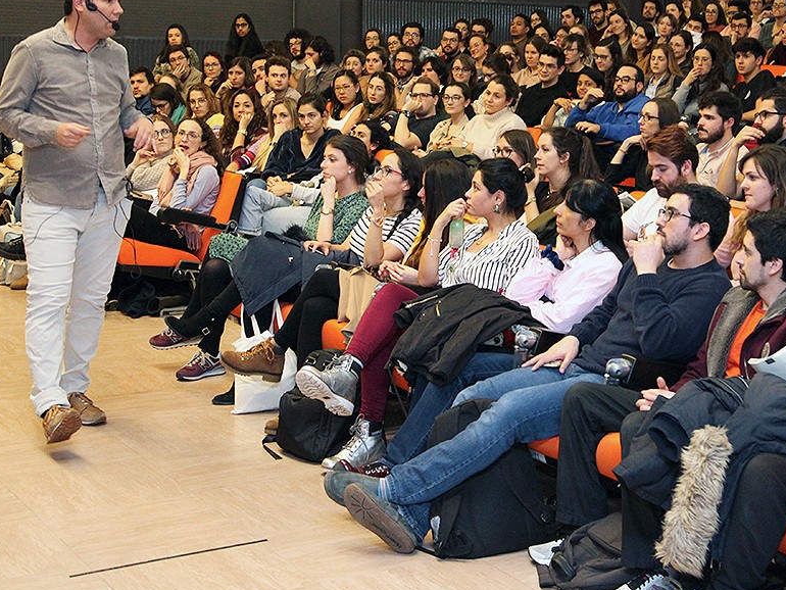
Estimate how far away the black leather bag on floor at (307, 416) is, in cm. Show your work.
Edges: (340, 352), (298, 460)
True size ≈ 36.8 cm
Size in pixels = √((340 − 298)² + (460 − 352)²) = 116 px
Focal length ≈ 1260 px
Depth = focal length × true size ÷ size in pixels = 1260 × 36.8 ÷ 116 = 399.7 cm
